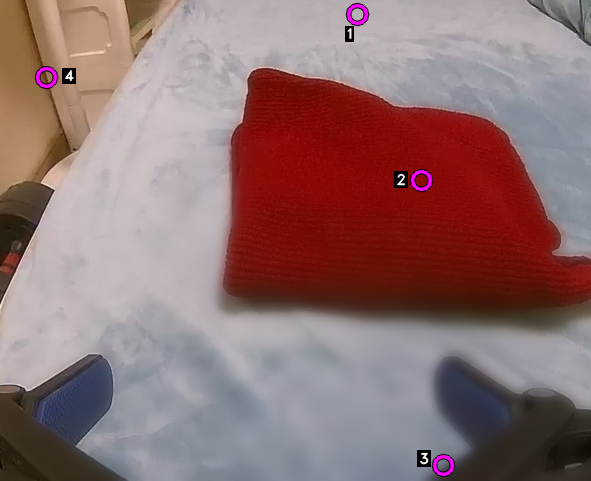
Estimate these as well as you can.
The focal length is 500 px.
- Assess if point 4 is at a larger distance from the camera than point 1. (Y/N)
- Y
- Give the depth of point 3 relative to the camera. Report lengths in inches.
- 12.6 inches
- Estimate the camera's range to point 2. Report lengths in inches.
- 16.5 inches
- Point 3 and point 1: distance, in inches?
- 32.9 inches
